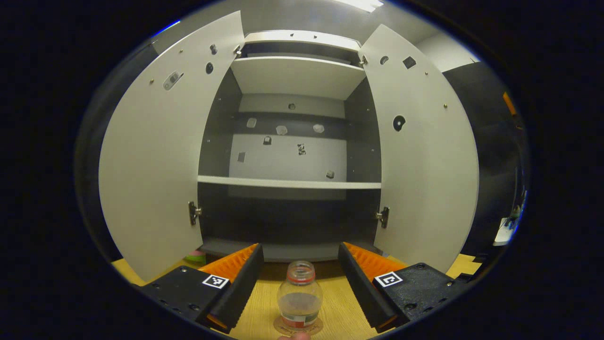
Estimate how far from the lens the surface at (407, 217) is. It's roughly 23.3 centimetres from the lens.
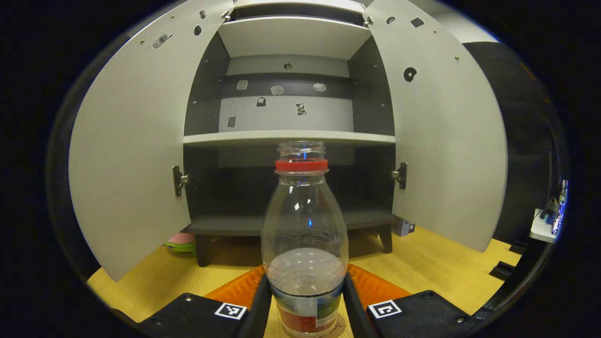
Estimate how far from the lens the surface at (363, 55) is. It's roughly 44.3 centimetres from the lens.
